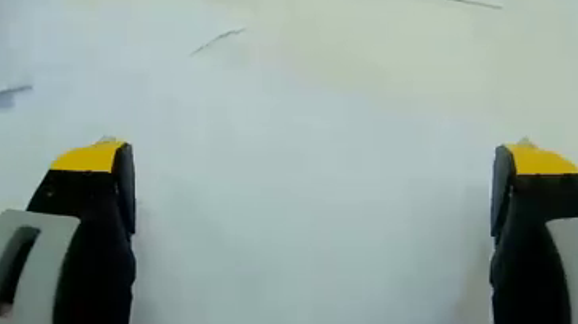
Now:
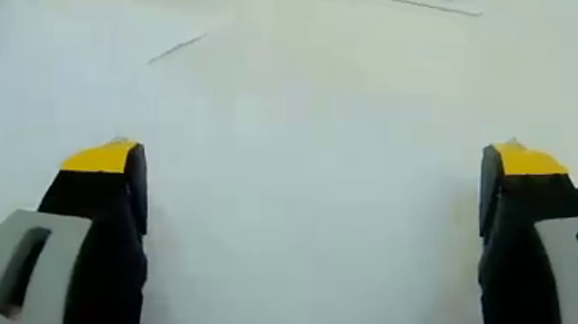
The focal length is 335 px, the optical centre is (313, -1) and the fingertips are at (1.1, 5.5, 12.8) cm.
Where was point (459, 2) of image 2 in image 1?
out of view
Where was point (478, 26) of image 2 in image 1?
[497, 22]
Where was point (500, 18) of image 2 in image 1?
[521, 12]
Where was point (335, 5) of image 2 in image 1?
[359, 1]
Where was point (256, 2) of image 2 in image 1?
out of view
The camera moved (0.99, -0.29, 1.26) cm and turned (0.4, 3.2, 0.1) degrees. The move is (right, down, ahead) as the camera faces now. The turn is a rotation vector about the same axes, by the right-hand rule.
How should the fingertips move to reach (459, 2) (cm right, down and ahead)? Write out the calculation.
Same point in image 1: out of view, so can't triangulate
Depth by eye ≈ 34.5 cm
Right of the camera ≈ 16.2 cm
Down from the camera ≈ 0.3 cm
Offset = (right, down, depth) - fingertips = (16.2, 0.3, 34.5) - (1.1, 5.5, 12.8) = (15.1, -5.2, 21.7) cm
If I closed now, would that point be between the fingertips? no
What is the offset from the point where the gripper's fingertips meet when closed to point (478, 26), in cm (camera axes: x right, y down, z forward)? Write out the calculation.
Same point in image 1: (497, 22)
Lens distortion: too large to triangulate
Depth by eye ≈ 28.2 cm
Right of the camera ≈ 15.3 cm
Down from the camera ≈ 2.5 cm
Offset = (right, down, depth) - fingertips = (15.3, 2.5, 28.2) - (1.1, 5.5, 12.8) = (14.2, -3.0, 15.4) cm
If I closed now, would that point be between the fingertips? no
